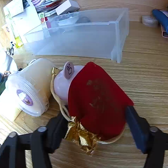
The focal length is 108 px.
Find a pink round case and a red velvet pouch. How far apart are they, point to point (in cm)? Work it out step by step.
Pink round case: pixel (63, 84), depth ~ 11.2 cm
Red velvet pouch: pixel (97, 101), depth ~ 9.6 cm
Offset across the image ~ 3.9 cm
Depth offset = 11.2 - 9.6 = 1.6 cm
Total distance = sqrt(offset across the image**2 + depth offset**2) = sqrt(3.9**2 + 1.6**2) = 4.2 cm
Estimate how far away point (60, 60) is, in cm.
22.6
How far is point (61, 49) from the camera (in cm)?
22.6
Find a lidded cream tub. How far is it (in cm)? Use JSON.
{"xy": [28, 87], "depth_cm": 10.3}
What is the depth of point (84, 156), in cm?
9.1
